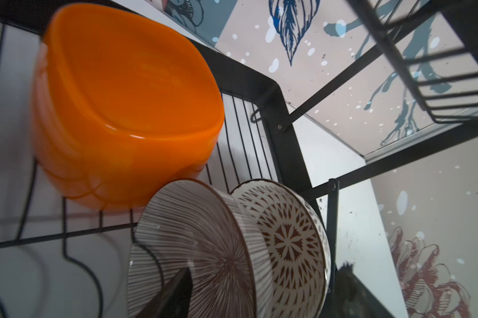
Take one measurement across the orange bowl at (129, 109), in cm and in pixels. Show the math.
True size ≈ 12.2 cm
Edge pixels: (96, 208), (150, 20)
Apparent size = sqrt((150 - 96)^2 + (208 - 20)^2) = 196 px
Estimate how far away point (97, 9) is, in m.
0.11
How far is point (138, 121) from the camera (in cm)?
9.9
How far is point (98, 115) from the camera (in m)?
0.09
